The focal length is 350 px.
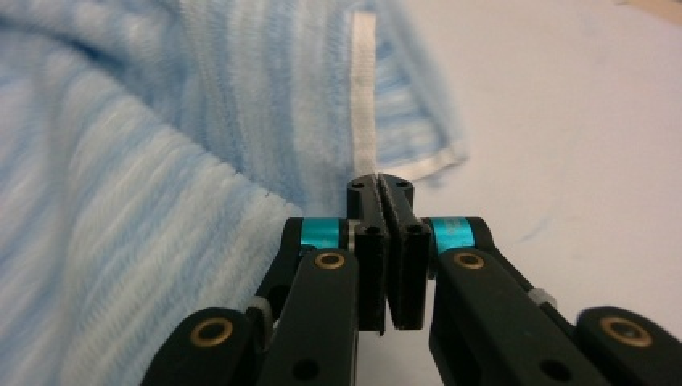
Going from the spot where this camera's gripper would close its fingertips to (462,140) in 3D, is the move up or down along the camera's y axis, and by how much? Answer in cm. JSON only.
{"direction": "up", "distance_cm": 2.9}

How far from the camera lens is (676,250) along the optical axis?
0.134m

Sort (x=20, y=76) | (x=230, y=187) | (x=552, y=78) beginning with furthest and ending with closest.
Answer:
(x=552, y=78) → (x=20, y=76) → (x=230, y=187)

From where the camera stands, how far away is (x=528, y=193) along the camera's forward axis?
14.1 centimetres

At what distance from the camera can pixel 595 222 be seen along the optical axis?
13.7cm

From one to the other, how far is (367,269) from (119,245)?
66 mm

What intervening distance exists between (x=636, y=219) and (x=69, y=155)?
0.205 meters

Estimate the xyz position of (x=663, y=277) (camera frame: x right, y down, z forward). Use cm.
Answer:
(11.9, 3.1, 12.8)

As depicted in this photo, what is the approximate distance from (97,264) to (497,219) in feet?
0.430

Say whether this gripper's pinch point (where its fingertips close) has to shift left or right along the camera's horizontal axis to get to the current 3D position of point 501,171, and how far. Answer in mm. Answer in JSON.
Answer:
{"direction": "right", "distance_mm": 58}

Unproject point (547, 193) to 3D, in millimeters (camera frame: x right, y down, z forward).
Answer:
(84, 1, 141)

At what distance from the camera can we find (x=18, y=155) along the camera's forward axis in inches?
4.26

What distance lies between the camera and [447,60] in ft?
0.571

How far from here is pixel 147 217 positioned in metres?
0.096

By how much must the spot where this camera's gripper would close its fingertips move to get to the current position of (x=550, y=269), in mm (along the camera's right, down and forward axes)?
(68, 21, 14)

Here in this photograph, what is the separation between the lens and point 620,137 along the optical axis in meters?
0.160

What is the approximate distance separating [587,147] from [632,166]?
20 mm

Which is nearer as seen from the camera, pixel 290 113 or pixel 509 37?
pixel 290 113

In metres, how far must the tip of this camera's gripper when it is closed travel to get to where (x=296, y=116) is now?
0.038

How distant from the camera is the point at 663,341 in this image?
0.051m

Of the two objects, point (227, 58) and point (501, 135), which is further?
point (501, 135)

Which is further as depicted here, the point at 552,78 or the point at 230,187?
the point at 552,78

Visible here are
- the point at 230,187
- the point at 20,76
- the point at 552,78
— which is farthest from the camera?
the point at 552,78

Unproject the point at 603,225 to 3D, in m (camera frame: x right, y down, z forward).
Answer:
(0.104, 0.013, 0.137)

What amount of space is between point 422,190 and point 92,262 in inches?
4.28

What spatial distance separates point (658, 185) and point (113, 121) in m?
0.213

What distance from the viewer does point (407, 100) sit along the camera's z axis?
0.521ft
